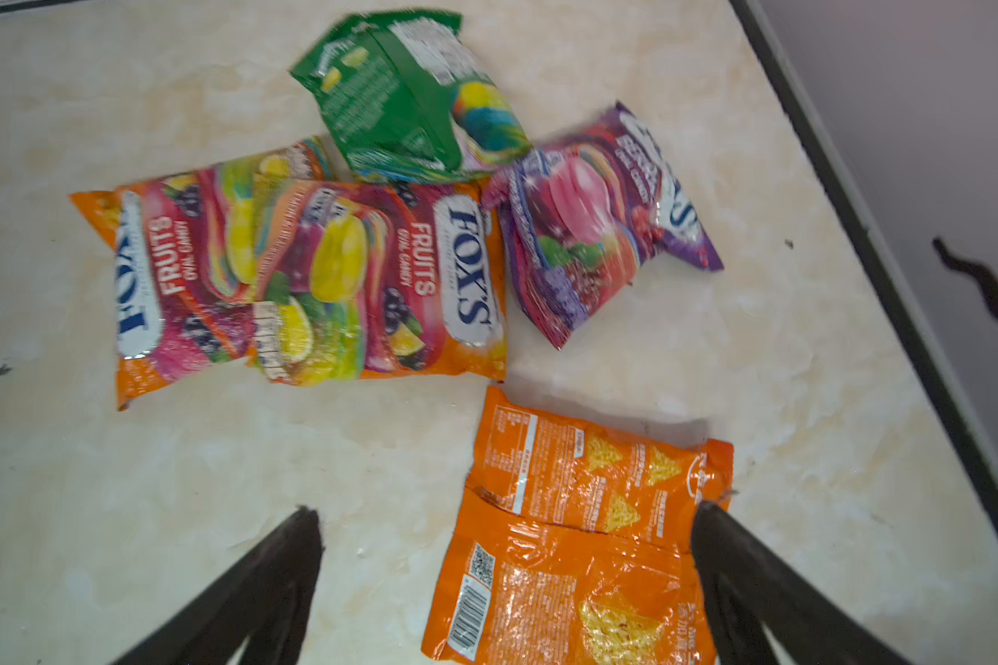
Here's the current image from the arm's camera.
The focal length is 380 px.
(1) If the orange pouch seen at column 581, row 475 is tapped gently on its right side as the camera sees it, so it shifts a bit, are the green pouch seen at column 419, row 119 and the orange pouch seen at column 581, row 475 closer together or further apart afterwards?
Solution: closer together
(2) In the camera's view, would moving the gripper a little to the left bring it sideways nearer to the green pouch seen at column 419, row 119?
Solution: yes
